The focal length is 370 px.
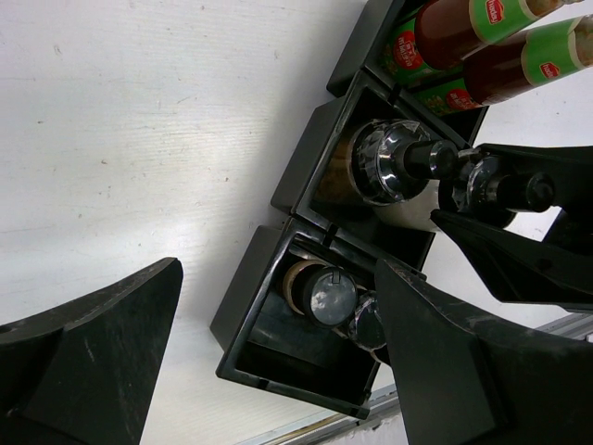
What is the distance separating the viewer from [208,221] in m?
0.308

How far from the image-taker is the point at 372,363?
1.131ft

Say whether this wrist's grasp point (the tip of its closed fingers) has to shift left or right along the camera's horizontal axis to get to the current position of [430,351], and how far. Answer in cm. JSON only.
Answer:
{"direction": "right", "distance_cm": 4.1}

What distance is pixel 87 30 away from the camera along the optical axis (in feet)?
0.848

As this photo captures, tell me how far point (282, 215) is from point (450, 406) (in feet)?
0.867

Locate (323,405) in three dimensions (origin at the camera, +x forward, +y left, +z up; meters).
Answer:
(0.278, -0.026, -0.138)

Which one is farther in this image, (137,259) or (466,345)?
(137,259)

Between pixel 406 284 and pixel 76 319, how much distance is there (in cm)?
8.9

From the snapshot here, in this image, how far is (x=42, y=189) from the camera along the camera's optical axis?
0.255 metres

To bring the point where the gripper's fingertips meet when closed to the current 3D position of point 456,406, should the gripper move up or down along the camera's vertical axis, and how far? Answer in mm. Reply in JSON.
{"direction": "down", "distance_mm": 22}

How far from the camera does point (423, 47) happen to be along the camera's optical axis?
0.901 feet

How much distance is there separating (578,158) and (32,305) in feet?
1.257

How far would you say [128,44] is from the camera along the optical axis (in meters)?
0.270

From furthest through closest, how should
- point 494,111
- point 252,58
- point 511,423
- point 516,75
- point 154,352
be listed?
1. point 494,111
2. point 252,58
3. point 516,75
4. point 154,352
5. point 511,423

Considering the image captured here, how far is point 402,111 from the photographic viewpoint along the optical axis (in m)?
0.287

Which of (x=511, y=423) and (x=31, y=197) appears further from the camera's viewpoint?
(x=31, y=197)

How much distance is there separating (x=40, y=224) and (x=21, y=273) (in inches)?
1.43

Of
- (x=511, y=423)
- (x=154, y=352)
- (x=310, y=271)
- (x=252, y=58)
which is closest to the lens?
(x=511, y=423)

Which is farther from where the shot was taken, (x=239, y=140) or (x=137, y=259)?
(x=239, y=140)

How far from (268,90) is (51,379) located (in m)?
0.291

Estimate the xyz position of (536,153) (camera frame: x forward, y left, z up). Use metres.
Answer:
(0.243, -0.166, 0.049)

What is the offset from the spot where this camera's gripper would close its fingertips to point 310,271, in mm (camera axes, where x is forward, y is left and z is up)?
(96, -20, -14)

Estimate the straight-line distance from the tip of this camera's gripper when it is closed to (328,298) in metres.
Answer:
0.098

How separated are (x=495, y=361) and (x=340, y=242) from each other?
212 millimetres

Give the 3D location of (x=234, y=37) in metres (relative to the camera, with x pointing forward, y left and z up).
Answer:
(0.303, 0.046, 0.158)

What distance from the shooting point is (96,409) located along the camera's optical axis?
8.7 cm

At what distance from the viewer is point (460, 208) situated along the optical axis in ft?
0.824
